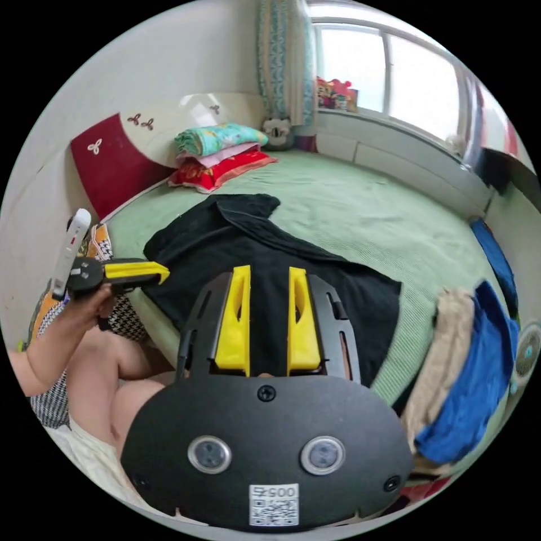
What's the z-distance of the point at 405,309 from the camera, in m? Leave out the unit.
0.289

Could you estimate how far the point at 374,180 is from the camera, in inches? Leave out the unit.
34.2

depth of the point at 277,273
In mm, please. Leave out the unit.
364

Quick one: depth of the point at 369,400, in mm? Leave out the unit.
40

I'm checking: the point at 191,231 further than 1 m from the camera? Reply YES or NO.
NO

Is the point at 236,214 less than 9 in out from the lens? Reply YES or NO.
NO

